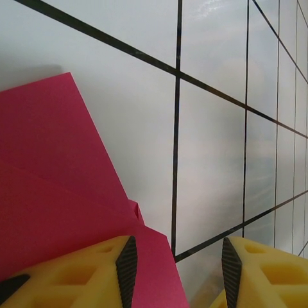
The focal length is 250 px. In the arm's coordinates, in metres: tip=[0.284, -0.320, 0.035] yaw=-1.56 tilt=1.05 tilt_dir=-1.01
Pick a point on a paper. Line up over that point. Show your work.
Paper: pixel (49, 193)
Going straight down, the gripper lands at: (142, 238)
Offset right in the picture ≈ -0.039 m
Offset up in the picture ≈ 0.023 m
Picture right, in the arm's axes = (cos(yaw), sin(yaw)) = (cos(-1.56), sin(-1.56)) = (0.011, -1.000)
Picture up, in the arm's axes = (-sin(yaw), cos(yaw)) = (1.000, 0.011)
Move = offset right * picture right + offset up * picture up = -0.039 * (0.011, -1.000) + 0.023 * (1.000, 0.011) = (0.023, 0.039) m
Target = tip + move = (0.284, -0.320) + (0.023, 0.039) = (0.307, -0.281) m
Length of the move = sqrt(0.023^2 + 0.039^2) = 0.045 m
Already lined up (within 0.02 m)? 0.045 >= 0.02, so no
